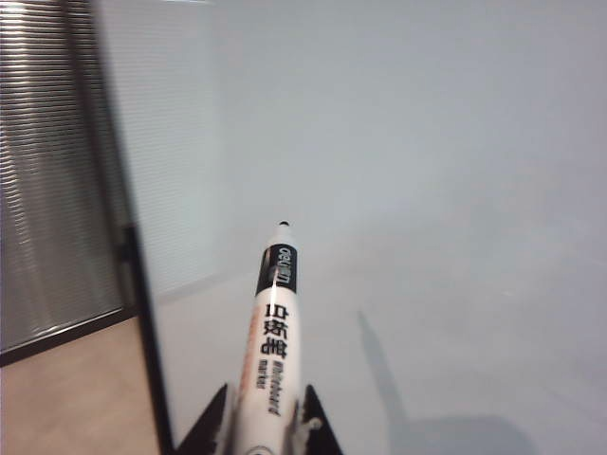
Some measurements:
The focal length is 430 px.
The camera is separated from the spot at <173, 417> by 697 mm.
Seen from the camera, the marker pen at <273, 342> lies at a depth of 112 mm.
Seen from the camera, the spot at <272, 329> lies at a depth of 116 mm.
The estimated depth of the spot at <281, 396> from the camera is 99 mm.
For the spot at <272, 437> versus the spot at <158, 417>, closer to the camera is the spot at <272, 437>.
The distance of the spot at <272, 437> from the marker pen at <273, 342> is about 26 mm.
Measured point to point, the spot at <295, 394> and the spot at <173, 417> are 688 mm apart.
